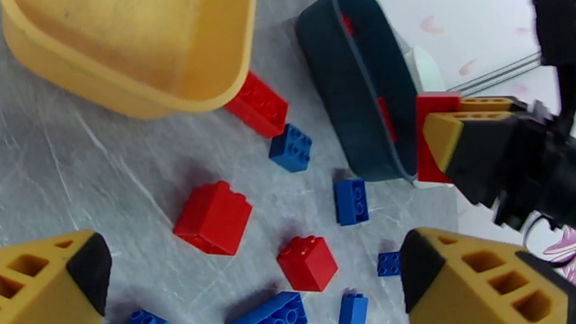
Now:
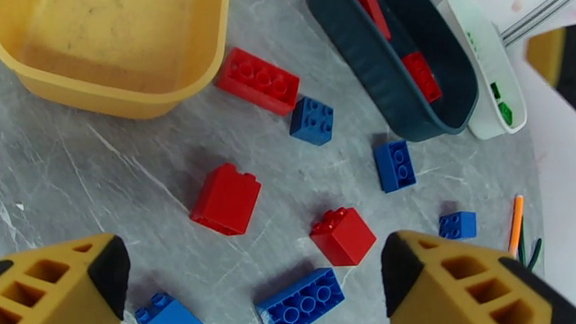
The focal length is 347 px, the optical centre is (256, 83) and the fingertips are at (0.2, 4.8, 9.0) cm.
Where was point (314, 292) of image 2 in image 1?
[283, 315]
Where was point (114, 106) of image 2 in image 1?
[113, 97]
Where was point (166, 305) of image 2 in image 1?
[145, 321]
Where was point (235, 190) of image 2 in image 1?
[229, 209]
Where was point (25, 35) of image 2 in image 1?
out of view
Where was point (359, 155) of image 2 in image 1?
[322, 186]
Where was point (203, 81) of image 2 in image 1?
[228, 95]
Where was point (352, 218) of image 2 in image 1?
[321, 247]
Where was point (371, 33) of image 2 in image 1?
[357, 71]
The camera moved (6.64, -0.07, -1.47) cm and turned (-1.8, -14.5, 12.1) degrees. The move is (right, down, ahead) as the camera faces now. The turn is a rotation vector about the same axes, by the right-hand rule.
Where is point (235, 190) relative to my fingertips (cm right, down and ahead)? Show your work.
Same point in image 1: (229, 209)
Lens distortion: small
Without the rotation = (229, 209) rotated by (1.8, 14.5, -12.1) degrees = (343, 193)
Shift in x = 343 − 235 = 108 px
Pixels from centre = 343 − 256 = 87 px
Depth = (focal length × move right − pixels from centre × move ahead) / shift = (347 × 6.64 − 87 × (-1.47)) / 108 = (2304.08 − (-127.89)) / 108 = 2431.97 / 108 = 22.5 cm
Right of the camera ≈ -1.4 cm
Down from the camera ≈ 7.2 cm
From the fingertips = (right, down, depth) − fingertips = (-1.4, 7.2, 22.5) − (0.2, 4.8, 9.0) = (-1.6, 2.4, 13.5) cm
If I closed now, would that point be between the fingertips? no
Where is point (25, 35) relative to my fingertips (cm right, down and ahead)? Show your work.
Same point in image 1: out of view, so can't triangulate
Estimated depth ≈ 22.0 cm
Right of the camera ≈ -18.0 cm
Down from the camera ≈ -3.8 cm
From the fingertips = (right, down, depth) − fingertips = (-18.0, -3.8, 22.0) − (0.2, 4.8, 9.0) = (-18.2, -8.6, 13.0) cm
If I closed now, would that point be between the fingertips? no
